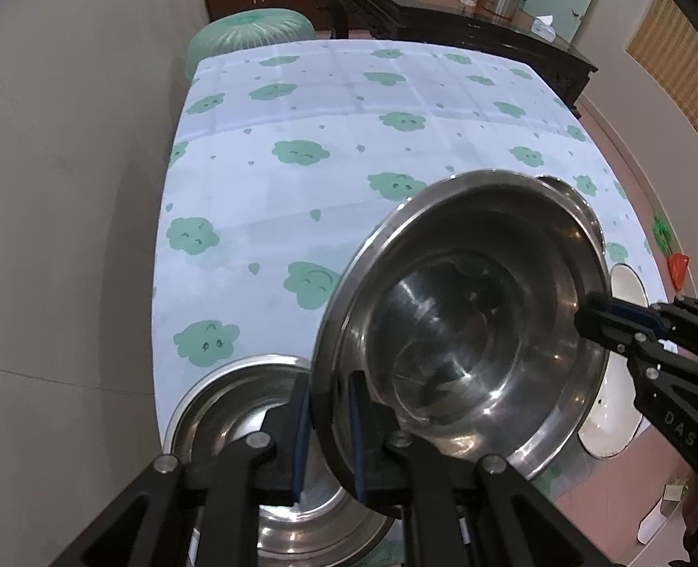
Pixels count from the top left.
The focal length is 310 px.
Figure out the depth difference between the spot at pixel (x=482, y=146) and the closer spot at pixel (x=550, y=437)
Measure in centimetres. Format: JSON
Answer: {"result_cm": 24.3}
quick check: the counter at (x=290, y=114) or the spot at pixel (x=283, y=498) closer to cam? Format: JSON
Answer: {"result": "spot at pixel (x=283, y=498)"}
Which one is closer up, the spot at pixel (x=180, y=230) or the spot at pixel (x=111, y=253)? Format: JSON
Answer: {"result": "spot at pixel (x=180, y=230)"}
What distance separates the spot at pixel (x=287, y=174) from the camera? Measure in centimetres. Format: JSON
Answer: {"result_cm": 33.5}
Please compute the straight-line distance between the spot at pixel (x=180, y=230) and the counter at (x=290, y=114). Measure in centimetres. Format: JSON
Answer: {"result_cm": 22.1}
